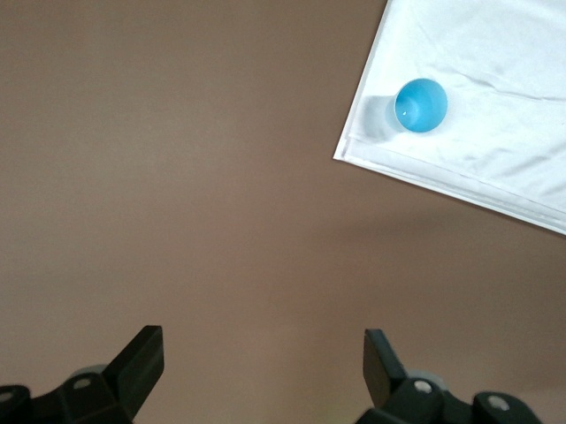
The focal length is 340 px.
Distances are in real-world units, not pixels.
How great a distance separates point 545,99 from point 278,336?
0.605 metres

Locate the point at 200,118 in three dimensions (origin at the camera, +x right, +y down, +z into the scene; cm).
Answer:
(-14.1, -16.0, 56.5)

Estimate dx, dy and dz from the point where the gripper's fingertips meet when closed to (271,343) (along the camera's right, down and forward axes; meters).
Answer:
(-0.015, 0.173, 0.467)

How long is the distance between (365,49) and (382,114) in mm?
105

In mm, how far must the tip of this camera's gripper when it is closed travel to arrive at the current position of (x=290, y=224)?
432

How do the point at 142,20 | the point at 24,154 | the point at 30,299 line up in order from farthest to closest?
the point at 30,299 → the point at 24,154 → the point at 142,20

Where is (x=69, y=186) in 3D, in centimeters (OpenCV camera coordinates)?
(-37.2, -5.0, 58.4)

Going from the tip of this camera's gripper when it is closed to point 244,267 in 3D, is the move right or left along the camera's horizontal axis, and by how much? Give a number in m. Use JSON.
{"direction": "left", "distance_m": 0.063}

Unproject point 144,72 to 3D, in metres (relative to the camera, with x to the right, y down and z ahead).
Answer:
(-0.229, -0.232, 0.553)

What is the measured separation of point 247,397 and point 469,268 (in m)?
0.475

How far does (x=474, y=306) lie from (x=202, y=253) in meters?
0.497

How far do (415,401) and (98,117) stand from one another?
2.038 feet

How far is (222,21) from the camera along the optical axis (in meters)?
0.539

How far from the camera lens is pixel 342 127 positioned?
56.5 centimetres

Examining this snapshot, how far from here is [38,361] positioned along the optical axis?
0.640 metres

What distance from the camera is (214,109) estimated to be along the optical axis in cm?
56.2

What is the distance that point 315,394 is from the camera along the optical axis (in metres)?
0.648

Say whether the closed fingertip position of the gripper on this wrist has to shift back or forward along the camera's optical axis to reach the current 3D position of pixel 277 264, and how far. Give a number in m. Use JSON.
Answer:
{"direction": "forward", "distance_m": 0.442}

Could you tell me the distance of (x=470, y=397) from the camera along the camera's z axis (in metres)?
0.647

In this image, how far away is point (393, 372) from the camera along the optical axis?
0.115 metres

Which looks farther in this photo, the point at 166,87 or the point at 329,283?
the point at 329,283

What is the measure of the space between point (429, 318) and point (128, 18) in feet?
2.361

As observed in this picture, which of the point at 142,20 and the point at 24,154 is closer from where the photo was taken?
the point at 142,20

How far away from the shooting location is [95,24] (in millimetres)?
541

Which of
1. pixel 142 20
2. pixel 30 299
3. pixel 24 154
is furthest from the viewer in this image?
pixel 30 299

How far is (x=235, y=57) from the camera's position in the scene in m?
0.548
